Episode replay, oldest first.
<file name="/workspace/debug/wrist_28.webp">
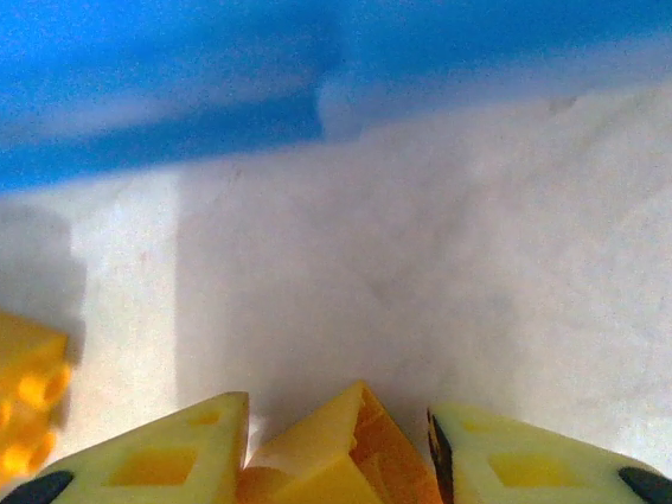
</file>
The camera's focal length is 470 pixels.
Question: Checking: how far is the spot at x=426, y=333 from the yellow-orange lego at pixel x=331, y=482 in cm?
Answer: Around 3.7cm, point to point.

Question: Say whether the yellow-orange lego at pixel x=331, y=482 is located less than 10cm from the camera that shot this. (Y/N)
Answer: Y

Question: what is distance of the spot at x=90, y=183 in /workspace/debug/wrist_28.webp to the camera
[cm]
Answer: About 9.6cm from the camera.

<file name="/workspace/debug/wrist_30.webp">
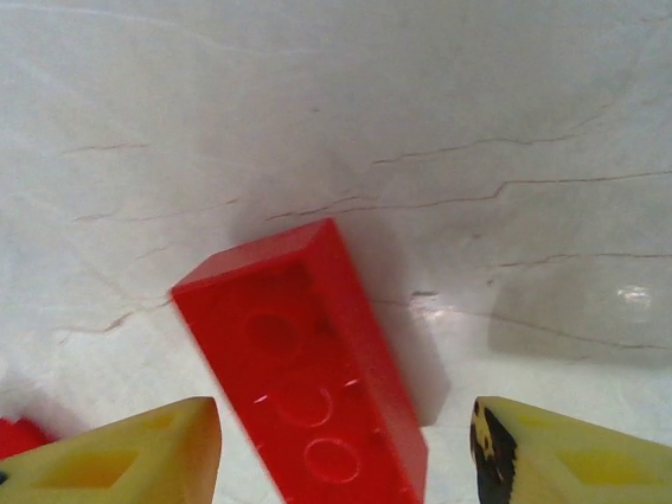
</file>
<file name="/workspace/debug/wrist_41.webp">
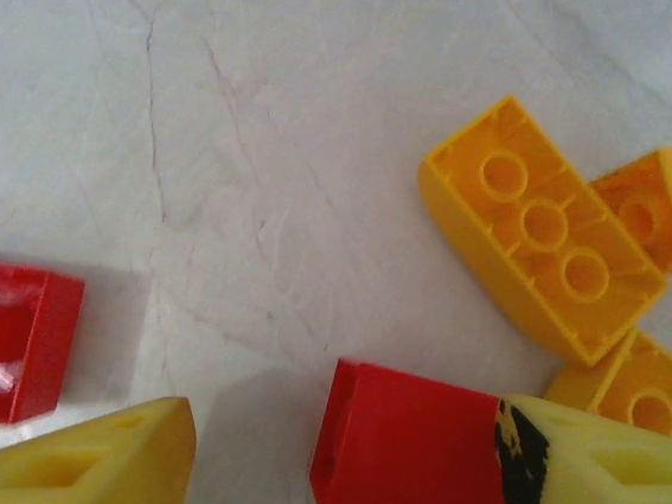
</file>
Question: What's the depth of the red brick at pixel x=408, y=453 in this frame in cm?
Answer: 9.0cm or so.

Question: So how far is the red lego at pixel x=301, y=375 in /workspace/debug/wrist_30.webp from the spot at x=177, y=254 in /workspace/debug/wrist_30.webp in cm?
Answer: Roughly 4.8cm in a straight line.

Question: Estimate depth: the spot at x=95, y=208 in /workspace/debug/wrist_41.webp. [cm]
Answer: The depth is 12.2cm.

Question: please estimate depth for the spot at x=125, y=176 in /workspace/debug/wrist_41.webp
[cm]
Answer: About 12.4cm.

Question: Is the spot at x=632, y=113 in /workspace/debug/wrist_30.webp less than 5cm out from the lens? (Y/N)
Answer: N

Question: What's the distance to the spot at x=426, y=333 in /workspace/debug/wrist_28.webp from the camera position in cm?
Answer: Close to 9.3cm.

